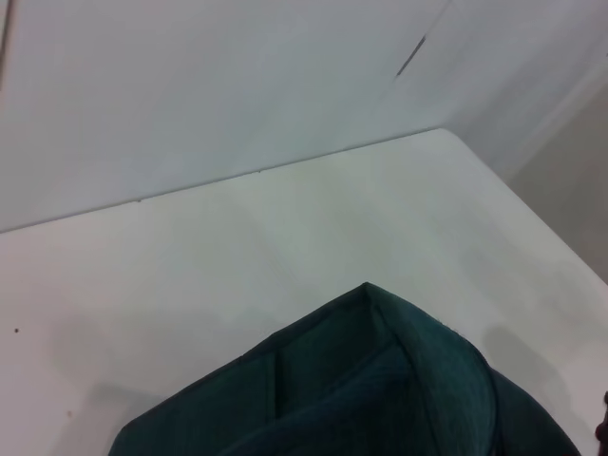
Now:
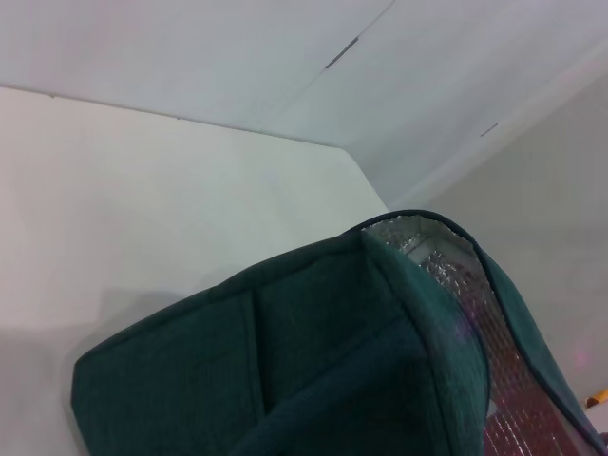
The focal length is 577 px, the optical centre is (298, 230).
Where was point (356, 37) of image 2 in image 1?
[422, 38]
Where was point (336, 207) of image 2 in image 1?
[441, 202]
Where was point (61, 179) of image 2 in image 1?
[160, 285]
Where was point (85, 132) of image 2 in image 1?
[175, 225]
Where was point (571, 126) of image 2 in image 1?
out of view
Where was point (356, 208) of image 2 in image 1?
[464, 194]
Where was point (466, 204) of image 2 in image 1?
[605, 126]
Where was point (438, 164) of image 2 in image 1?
[561, 97]
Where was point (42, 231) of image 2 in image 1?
[151, 347]
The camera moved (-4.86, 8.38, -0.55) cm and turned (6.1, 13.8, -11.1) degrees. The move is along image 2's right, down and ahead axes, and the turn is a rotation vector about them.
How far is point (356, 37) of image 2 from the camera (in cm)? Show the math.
Same point in image 1: (422, 38)
Lens distortion: small
With the camera's turn undone = (422, 38) rotated by (-6.1, -13.8, 11.1) degrees = (307, 121)
Disparity in y = 121 - 37 = 84 px
Pixels from centre = 121 - 230 = -109 px
Depth = (focal length * move down - pixels from centre * move ahead) / disparity = (577 * 8.38 - (-109) * (-0.55)) / 84 = (4835.26 - 59.95) / 84 = 4775.31 / 84 = 56.8 cm
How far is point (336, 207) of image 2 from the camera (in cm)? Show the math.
Same point in image 1: (441, 202)
Lens distortion: small
With the camera's turn undone = (441, 202) rotated by (-6.1, -13.8, 11.1) degrees = (297, 277)
Disparity in y = 277 - 207 = 70 px
Pixels from centre = 277 - 230 = 47 px
Depth = (focal length * move down - pixels from centre * move ahead) / disparity = (577 * 8.38 - 47 * (-0.55)) / 70 = (4835.26 - (-25.85)) / 70 = 4861.11 / 70 = 69.4 cm
